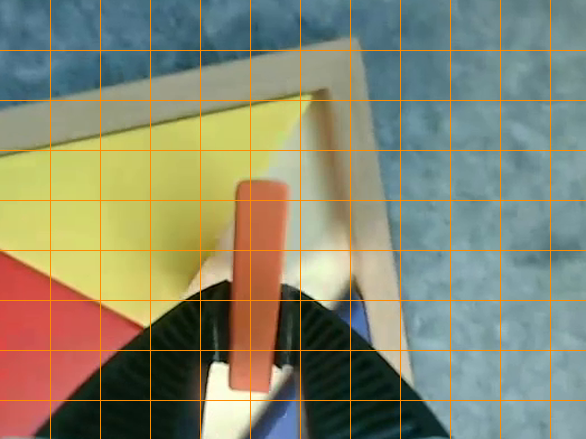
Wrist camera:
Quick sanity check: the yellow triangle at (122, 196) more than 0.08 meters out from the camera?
yes
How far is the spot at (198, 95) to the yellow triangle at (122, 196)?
approx 0.029 meters
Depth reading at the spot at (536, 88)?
The spot at (536, 88) sits about 0.136 meters away.
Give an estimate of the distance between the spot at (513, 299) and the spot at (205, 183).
Roughly 0.097 meters in a straight line.
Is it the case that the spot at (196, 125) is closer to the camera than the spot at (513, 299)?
yes
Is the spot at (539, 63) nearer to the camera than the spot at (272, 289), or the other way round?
That would be the spot at (272, 289).
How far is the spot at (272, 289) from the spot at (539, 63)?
About 0.094 meters.
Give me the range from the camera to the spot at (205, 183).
Close to 0.118 meters.
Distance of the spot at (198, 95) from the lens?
About 0.113 meters.
